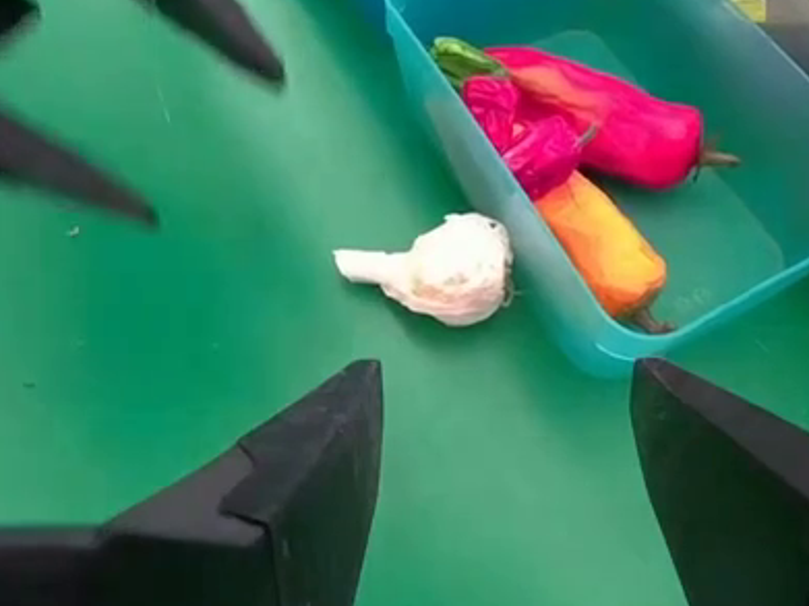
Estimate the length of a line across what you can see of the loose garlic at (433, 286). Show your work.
Real span ~ 3.5 cm
Edges: (418, 237), (445, 324)
Apparent span = sqrt((445 - 418)**2 + (324 - 237)**2) = 91 px
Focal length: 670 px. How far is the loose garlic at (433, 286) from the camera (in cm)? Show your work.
Distance = focal length * real span / apparent span = 670 * 3.5 / 91 = 25.8 cm
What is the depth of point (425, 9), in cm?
29.4
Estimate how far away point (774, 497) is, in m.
0.071
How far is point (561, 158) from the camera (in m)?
0.261
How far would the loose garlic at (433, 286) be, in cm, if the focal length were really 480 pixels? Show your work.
Distance = focal length * real span / apparent span = 480 * 3.5 / 91 = 18.5 cm
